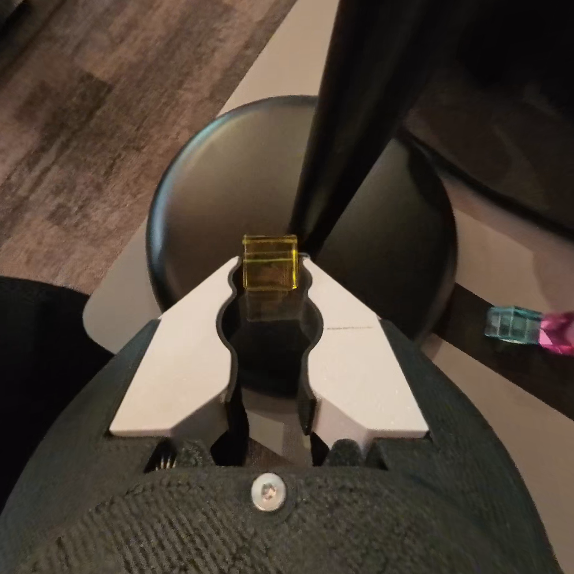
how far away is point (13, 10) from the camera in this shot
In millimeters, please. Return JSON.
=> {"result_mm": 950}
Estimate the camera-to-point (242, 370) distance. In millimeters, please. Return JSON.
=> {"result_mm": 206}
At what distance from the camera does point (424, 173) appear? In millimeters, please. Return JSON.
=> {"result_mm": 234}
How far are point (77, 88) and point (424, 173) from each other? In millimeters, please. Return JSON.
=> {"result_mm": 1250}
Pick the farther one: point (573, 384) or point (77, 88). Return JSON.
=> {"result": "point (77, 88)"}
